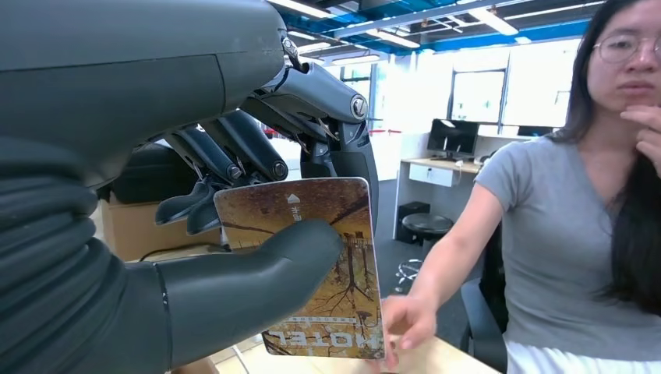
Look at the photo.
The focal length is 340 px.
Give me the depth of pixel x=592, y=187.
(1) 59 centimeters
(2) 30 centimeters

(1)

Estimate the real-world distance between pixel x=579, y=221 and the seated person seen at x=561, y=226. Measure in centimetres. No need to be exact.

3 centimeters

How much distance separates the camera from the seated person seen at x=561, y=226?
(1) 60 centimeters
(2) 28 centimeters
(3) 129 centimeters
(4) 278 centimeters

(1)

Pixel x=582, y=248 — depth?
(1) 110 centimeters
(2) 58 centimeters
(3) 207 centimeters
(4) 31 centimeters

(2)

